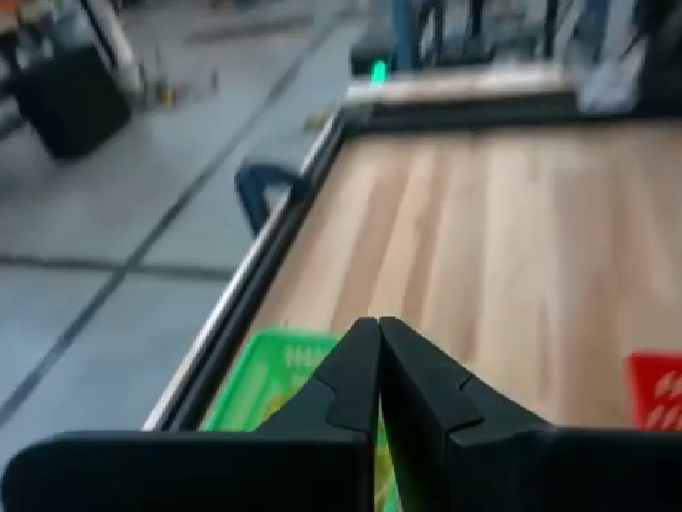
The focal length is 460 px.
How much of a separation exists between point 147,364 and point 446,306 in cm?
146.2

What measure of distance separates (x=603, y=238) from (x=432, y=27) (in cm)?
251.2

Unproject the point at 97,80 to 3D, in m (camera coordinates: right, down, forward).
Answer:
(-1.710, -1.230, 3.208)

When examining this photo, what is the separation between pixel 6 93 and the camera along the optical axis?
293.2 cm

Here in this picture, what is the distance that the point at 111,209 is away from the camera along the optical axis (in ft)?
8.200

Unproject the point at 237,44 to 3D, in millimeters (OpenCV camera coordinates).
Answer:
(-1006, -2056, 4483)

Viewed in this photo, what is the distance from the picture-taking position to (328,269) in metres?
0.426

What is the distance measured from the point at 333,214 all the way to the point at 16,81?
325.8 centimetres

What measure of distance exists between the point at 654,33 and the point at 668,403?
0.390 metres

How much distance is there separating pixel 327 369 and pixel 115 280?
215.4 cm

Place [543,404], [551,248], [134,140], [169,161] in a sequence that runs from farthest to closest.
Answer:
1. [134,140]
2. [169,161]
3. [551,248]
4. [543,404]

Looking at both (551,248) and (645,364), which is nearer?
(645,364)

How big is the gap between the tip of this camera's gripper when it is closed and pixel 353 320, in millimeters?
265

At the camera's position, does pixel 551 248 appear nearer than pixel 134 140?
Yes

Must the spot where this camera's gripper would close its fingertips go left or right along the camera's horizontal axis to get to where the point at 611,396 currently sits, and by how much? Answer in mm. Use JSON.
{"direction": "right", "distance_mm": 158}

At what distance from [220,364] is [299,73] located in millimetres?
3554

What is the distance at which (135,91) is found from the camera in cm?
400.2

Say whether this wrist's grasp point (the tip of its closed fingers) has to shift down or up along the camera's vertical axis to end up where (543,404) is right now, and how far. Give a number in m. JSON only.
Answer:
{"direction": "down", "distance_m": 0.073}

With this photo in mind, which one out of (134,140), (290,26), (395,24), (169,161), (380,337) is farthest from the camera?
(290,26)

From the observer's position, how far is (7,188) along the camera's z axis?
9.811 feet

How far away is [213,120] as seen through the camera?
319.5 centimetres

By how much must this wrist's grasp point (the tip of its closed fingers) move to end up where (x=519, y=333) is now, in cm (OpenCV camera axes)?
(11.8, 3.6, 22.1)

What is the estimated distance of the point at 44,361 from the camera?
5.546ft

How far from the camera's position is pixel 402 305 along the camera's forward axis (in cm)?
37.4

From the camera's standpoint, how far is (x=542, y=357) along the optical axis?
0.312m

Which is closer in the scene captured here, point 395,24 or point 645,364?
point 645,364

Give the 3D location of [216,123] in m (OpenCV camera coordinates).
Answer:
(-0.855, -0.911, 3.160)
